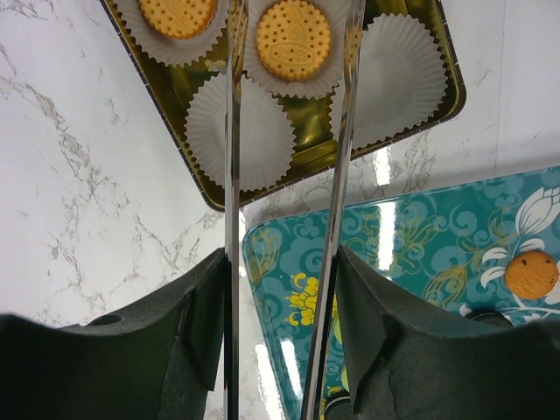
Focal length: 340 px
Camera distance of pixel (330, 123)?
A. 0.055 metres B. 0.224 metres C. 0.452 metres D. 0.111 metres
B.
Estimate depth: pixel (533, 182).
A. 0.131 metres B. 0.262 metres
B.
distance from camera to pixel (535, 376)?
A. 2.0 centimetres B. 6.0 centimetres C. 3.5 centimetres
C.
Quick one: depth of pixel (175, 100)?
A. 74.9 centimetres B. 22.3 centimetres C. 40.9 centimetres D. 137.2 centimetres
B.
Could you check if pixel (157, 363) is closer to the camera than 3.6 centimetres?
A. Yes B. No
B.
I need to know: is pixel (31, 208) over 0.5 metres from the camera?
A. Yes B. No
B.
